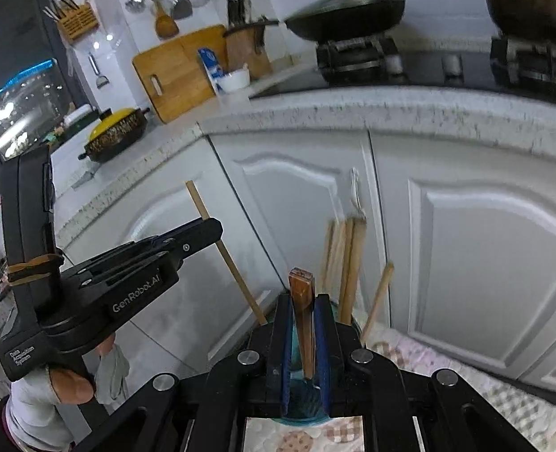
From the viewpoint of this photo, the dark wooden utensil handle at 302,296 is 12.2 cm away.
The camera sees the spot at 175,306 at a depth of 72.7 cm.
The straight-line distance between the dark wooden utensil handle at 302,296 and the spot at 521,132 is 29.5 cm.
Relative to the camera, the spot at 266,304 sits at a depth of 100.0 cm.
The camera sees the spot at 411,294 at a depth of 55.9 cm.
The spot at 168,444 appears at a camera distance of 5.0 cm.
